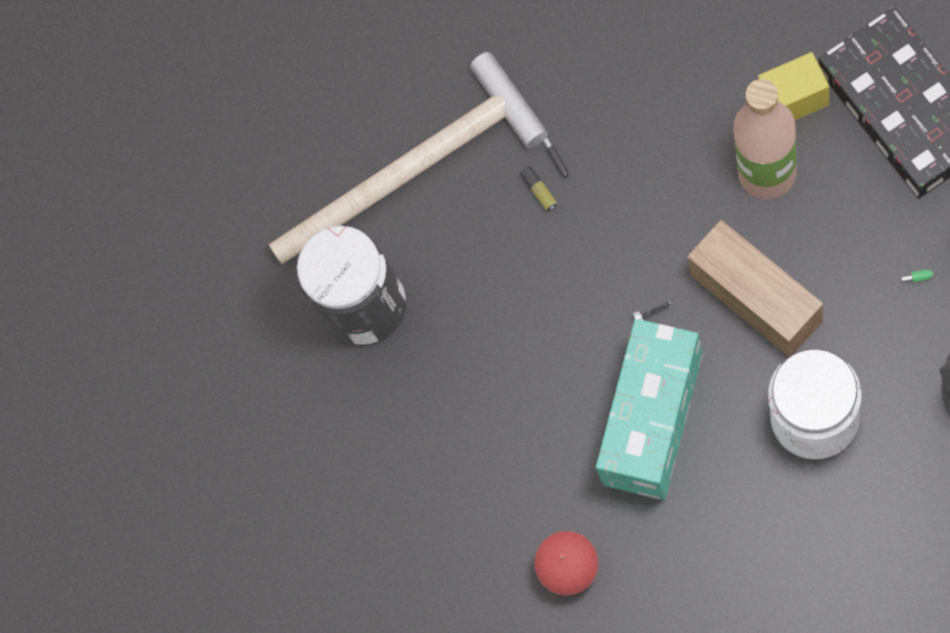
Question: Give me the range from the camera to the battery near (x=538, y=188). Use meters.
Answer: 2.54 metres

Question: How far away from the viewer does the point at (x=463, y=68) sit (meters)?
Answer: 2.60 metres

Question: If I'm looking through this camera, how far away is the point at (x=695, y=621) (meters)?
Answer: 2.41 metres

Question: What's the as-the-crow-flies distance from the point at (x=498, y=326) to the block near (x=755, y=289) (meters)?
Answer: 0.28 metres

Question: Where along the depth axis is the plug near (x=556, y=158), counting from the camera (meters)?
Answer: 2.55 metres

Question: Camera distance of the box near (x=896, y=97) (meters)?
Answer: 2.48 metres

